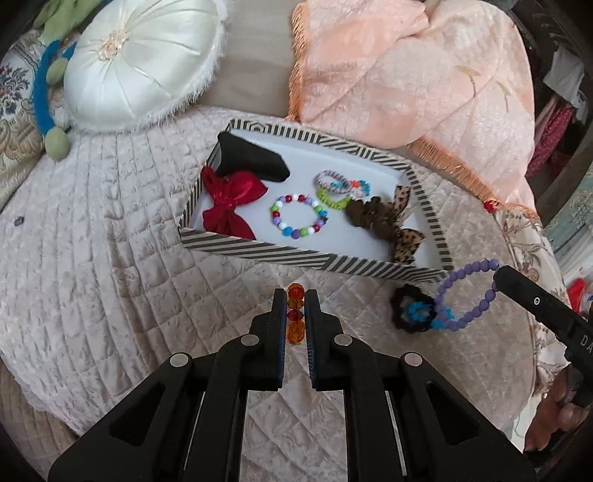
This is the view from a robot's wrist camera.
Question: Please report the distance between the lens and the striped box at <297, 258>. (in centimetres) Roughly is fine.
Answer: Depth: 22cm.

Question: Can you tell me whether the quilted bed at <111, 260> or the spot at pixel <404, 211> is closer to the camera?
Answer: The quilted bed at <111, 260> is closest.

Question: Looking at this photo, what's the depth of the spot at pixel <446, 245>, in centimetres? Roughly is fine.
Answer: The camera is 27cm from the spot at pixel <446, 245>.

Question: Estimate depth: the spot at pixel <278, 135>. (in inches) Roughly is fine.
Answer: The camera is 14in from the spot at pixel <278, 135>.

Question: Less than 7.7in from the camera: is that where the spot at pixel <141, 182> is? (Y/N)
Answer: N.

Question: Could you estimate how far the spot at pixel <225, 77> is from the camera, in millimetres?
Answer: I'd say 398mm.

